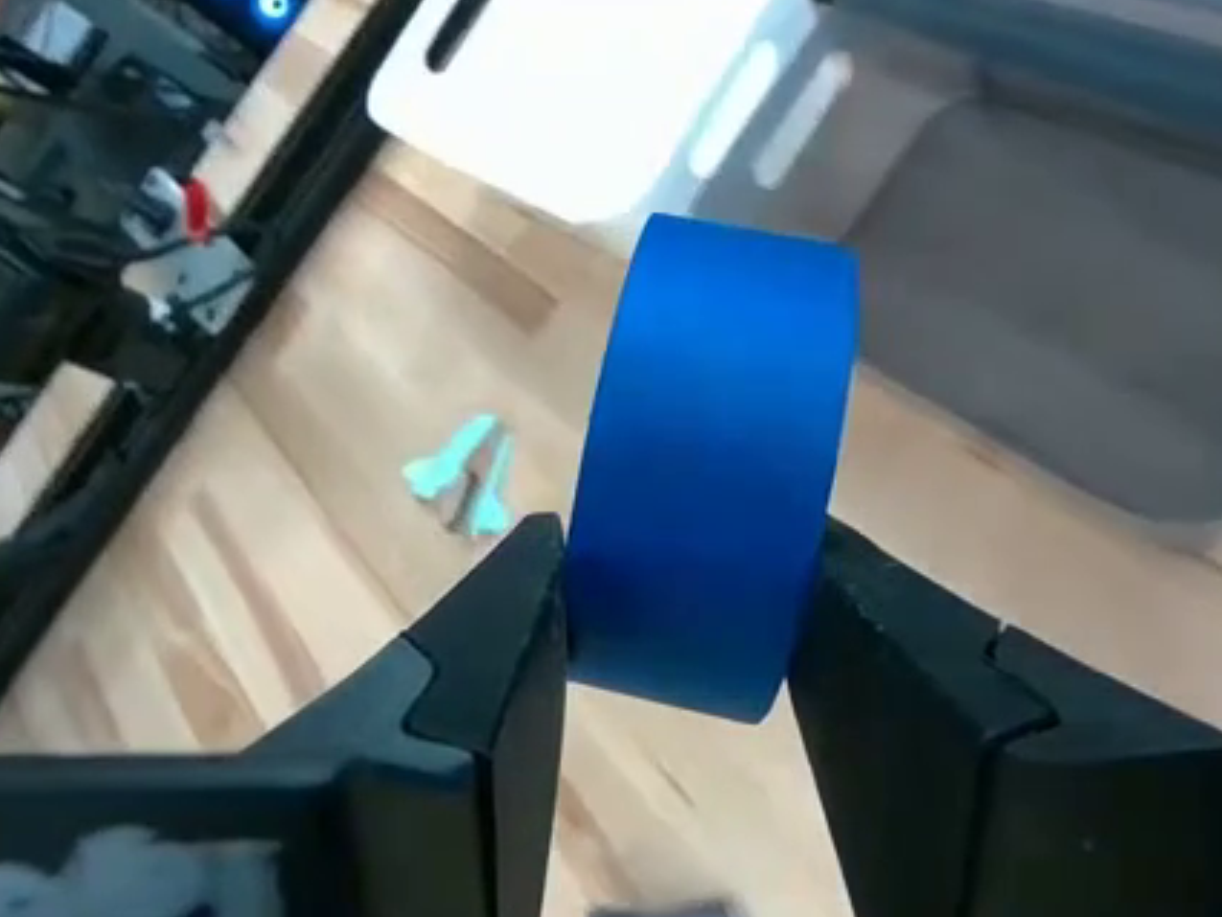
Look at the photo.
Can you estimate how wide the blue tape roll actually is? Edge to edge, the blue tape roll spans 0.024 m.
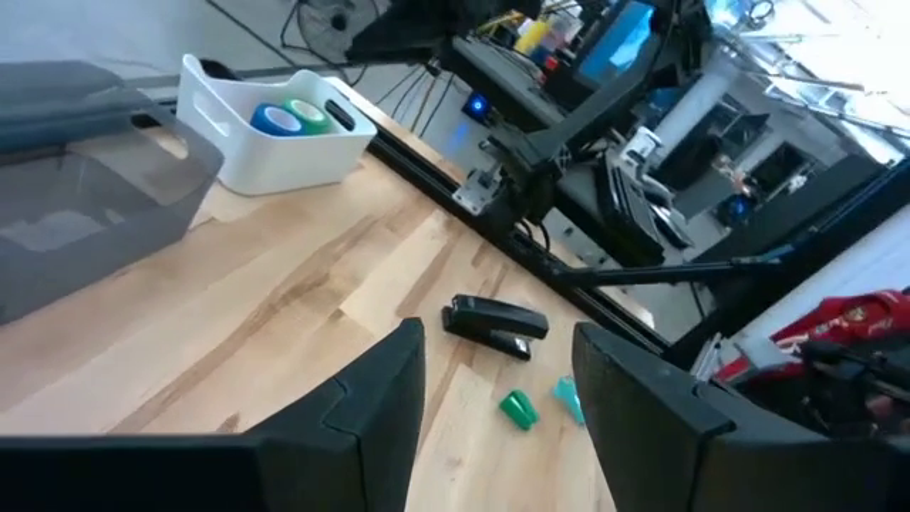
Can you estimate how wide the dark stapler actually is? Edge to edge, the dark stapler spans 0.056 m.
